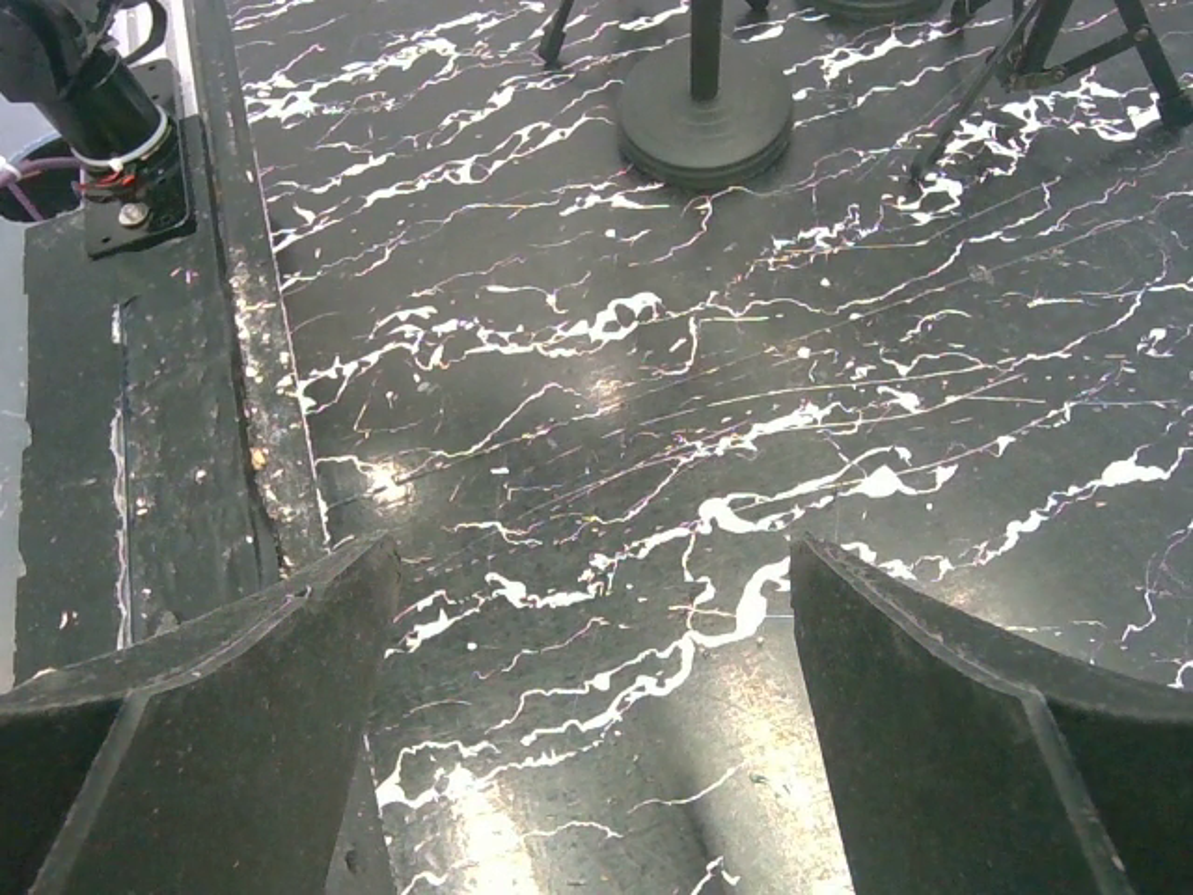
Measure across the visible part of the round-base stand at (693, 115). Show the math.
Actual size ~ 10.7 cm
Opposite edges: (619, 115), (793, 115)
Apparent size = 793 - 619 = 174 px
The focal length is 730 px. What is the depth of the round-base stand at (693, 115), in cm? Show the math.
Distance from the camera = focal length * actual size / apparent size = 730 * 10.7 / 174 = 44.9 cm
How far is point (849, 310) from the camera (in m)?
0.386
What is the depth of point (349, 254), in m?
0.446
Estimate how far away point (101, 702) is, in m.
0.066
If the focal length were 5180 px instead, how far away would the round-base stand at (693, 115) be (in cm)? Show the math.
Distance from the camera = focal length * actual size / apparent size = 5180 * 10.7 / 174 = 318.5 cm
